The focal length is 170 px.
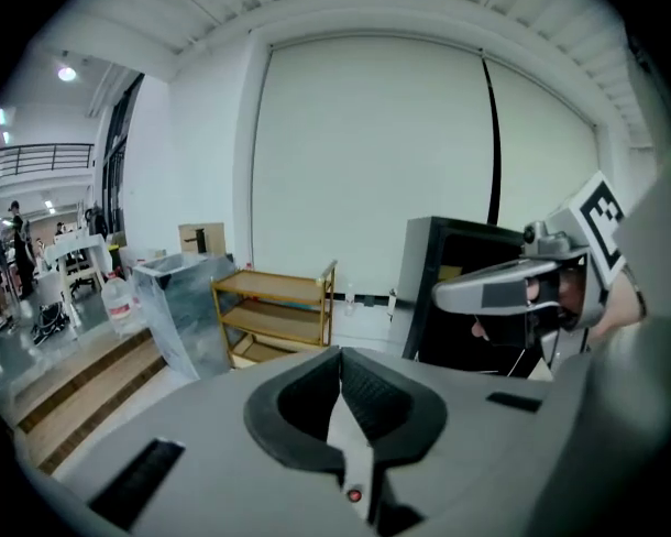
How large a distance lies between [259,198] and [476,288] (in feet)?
4.41

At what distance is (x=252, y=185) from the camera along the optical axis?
1.11m

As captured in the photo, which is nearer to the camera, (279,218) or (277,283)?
(277,283)

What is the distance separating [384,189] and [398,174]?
0.455 feet

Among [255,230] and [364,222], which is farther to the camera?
[255,230]

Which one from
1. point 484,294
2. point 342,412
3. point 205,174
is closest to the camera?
point 484,294

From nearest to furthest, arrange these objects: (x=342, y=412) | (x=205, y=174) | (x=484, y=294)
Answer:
(x=484, y=294) → (x=342, y=412) → (x=205, y=174)

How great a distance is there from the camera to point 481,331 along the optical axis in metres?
0.13

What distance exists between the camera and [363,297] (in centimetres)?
130.8

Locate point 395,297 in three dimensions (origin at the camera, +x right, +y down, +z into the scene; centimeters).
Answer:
(40.4, 19.9, 107.9)

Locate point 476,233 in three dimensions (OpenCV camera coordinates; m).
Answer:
(0.304, -0.073, 0.289)

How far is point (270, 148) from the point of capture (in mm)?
1009

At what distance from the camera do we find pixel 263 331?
864 mm

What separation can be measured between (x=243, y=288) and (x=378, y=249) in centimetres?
86.6

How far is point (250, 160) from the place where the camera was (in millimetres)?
1029

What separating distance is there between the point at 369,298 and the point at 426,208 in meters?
0.77

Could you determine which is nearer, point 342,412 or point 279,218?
point 342,412

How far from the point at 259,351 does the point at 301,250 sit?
880mm

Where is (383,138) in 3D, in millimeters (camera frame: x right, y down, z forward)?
(305, -839, 879)

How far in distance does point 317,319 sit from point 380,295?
517mm

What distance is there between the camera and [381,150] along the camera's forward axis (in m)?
0.91

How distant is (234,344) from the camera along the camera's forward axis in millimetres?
1069

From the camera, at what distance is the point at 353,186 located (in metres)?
1.00
